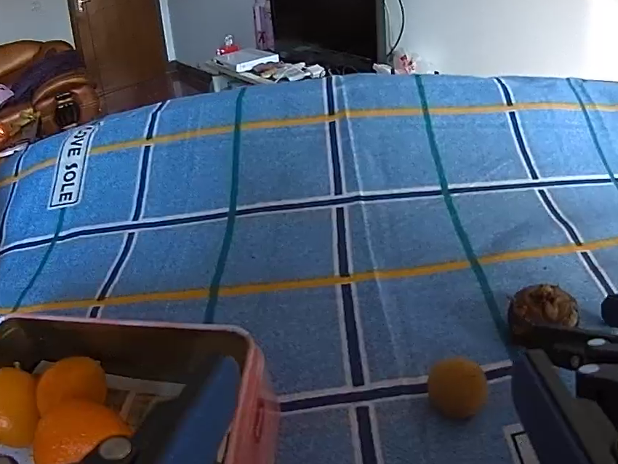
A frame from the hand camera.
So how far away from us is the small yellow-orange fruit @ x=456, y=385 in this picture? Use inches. roughly 7.1 in
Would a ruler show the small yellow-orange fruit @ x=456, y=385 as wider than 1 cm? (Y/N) Y
